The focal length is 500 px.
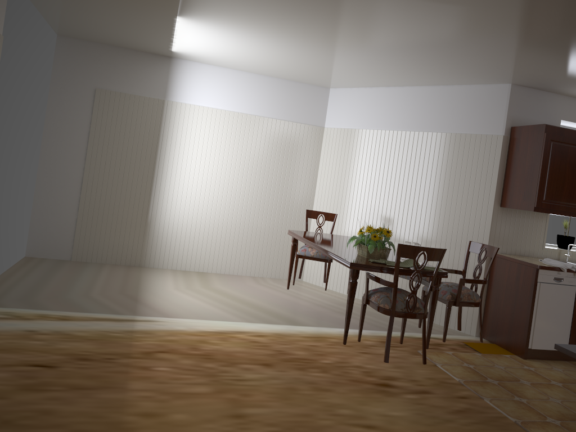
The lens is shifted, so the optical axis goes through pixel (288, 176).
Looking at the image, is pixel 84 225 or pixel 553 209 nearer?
pixel 553 209

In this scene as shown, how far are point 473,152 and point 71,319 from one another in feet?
12.8

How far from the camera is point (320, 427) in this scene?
2561mm

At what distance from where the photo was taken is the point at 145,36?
4.95m

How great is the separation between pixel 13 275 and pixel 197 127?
8.02 ft

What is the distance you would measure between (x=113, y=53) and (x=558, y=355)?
5.38 meters

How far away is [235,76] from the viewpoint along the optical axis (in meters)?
5.97

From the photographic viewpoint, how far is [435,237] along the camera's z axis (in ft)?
16.8

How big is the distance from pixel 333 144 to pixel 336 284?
1688 mm

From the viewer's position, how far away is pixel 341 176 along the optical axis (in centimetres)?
601

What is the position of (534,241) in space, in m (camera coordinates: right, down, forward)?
(2.43, 0.64, 4.90)

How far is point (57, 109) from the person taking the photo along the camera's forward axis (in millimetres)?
5468

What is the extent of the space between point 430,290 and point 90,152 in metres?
4.05

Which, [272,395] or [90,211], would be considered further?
[90,211]

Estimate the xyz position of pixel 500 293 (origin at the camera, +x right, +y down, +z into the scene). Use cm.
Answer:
(196, 108, 459)

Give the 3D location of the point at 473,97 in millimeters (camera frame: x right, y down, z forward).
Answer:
(1871, -794, 5018)

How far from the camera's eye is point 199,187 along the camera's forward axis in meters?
5.89

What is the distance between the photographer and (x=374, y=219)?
5641 millimetres

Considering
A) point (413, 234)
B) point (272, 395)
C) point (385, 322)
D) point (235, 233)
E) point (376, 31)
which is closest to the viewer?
point (272, 395)

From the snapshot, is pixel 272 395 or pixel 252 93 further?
pixel 252 93

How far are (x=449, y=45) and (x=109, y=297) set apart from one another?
353cm

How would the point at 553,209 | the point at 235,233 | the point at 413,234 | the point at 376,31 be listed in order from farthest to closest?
1. the point at 235,233
2. the point at 413,234
3. the point at 553,209
4. the point at 376,31

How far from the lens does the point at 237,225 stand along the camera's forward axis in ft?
19.7
